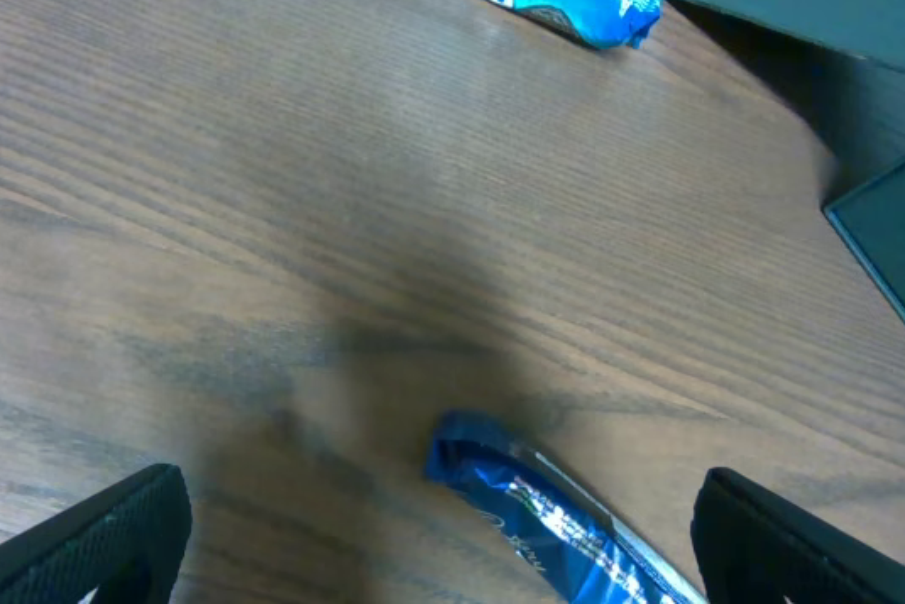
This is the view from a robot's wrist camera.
Question: Project the fingertip-to-blue-edged packet at pixel <574, 542> vector onto the approach axis: how long is it? Give it in inches.
Answer: 2.2 inches in the pointing direction.

Question: Give the lateral move that would center the gripper on the blue-edged packet at pixel <574, 542>. Give it in inches.
Answer: 1.8 inches to the right, approximately.

Question: How far is the blue-edged packet at pixel <574, 542> from the tool's pointing line, up or down, in the wrist camera image? Give it in inches.
Answer: Move 3.1 inches down.

